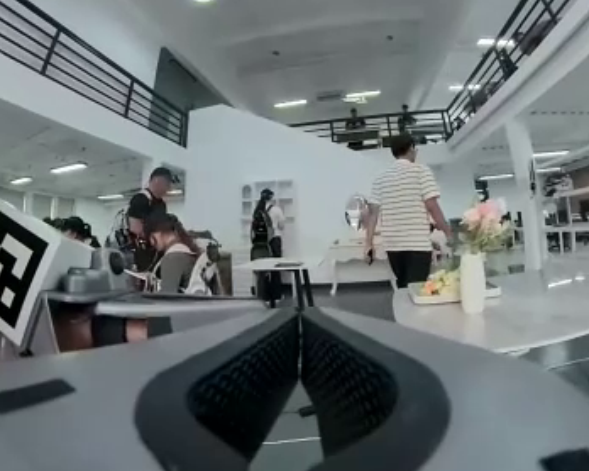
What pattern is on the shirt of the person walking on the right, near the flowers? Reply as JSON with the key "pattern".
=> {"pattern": "horizontal stripes"}
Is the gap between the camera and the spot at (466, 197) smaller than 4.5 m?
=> nope
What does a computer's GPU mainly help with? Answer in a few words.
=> Rendering graphics and parallel computation
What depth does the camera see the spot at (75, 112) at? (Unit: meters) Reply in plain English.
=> That's 2.52 m.
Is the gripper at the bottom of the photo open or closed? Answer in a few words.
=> Open at the near end, with the far tips close together
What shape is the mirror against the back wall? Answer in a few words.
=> Rounded or oval
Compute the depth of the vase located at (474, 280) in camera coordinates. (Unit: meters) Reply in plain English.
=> Close to 0.63 m.
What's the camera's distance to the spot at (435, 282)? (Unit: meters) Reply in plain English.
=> Looks like 0.81 m.
